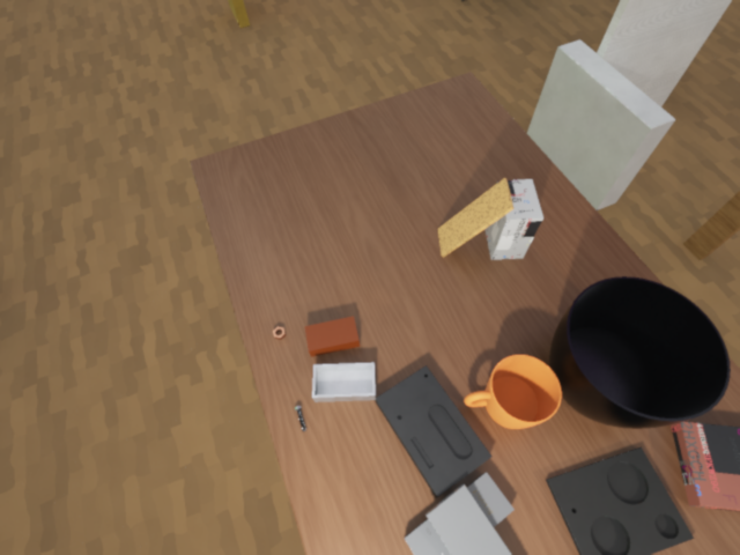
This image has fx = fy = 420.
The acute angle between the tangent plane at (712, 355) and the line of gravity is 1°.
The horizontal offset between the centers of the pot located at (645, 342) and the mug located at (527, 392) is 13.5 centimetres.
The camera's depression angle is 60°.
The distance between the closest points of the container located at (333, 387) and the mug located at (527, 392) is 11.4 centimetres.
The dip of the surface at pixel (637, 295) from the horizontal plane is 87°.
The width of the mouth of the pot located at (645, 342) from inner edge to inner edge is 16.8 centimetres.
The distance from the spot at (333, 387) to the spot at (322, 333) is 7.7 centimetres.
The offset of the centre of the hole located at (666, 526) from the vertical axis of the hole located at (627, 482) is 5.4 centimetres.
